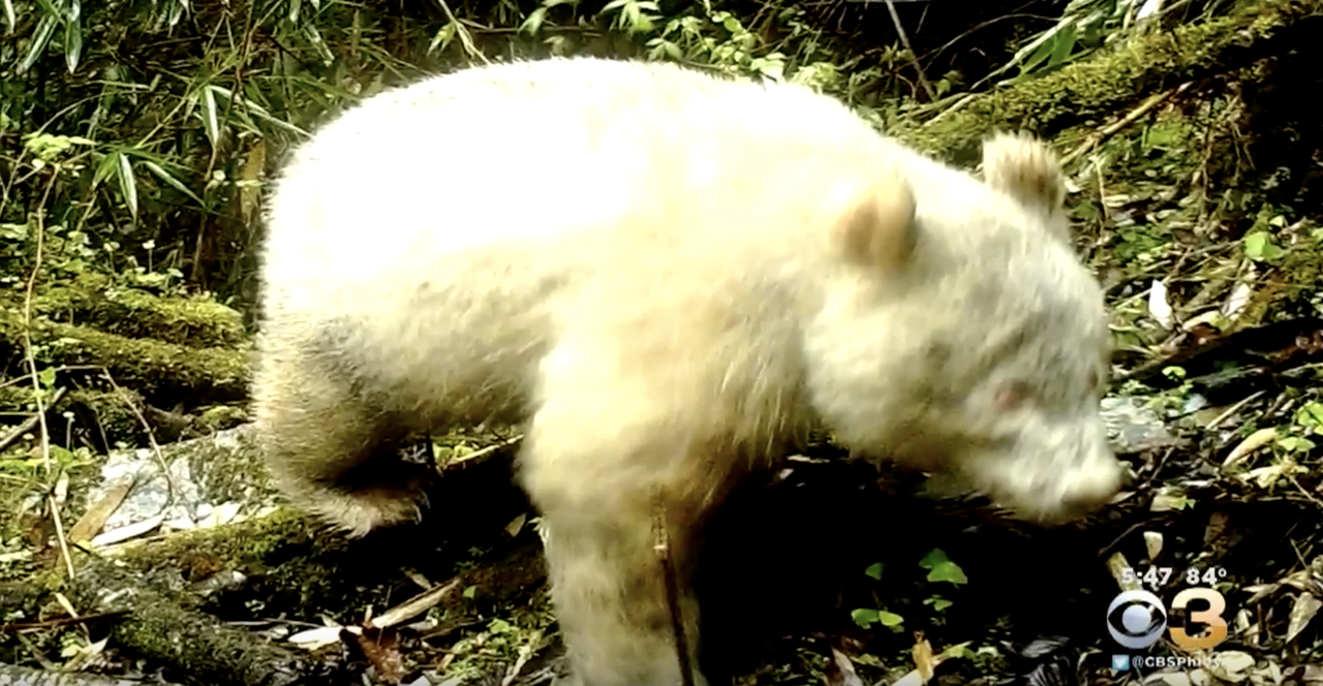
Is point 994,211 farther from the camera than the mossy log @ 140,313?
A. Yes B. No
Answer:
B
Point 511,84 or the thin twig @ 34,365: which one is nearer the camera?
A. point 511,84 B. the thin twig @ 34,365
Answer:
A
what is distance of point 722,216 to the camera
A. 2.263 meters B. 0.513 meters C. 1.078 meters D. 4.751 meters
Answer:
A
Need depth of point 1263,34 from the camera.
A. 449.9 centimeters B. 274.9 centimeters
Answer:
B
